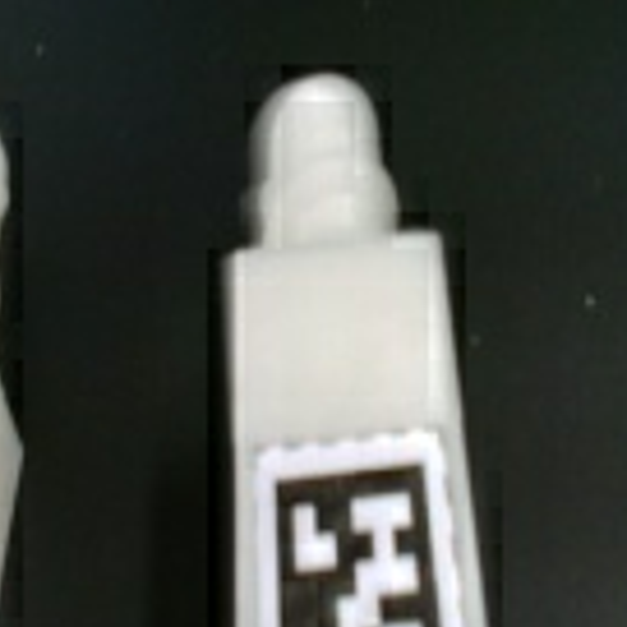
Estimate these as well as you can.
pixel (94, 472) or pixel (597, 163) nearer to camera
pixel (94, 472)
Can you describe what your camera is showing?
A whitish, blocky part with a rounded knob at its end and a black-and-white marker stuck on it lies against a dark surface, with part of another pale object at the left edge.
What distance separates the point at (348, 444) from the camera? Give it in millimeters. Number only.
80
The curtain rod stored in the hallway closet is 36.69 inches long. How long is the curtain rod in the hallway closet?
The curtain rod is 36.69 inches long.
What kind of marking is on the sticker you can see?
It has a blocky black-and-white pattern, like a square coded marker.
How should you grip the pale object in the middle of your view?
By its flat sides, without covering the marker.
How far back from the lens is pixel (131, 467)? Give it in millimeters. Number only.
123
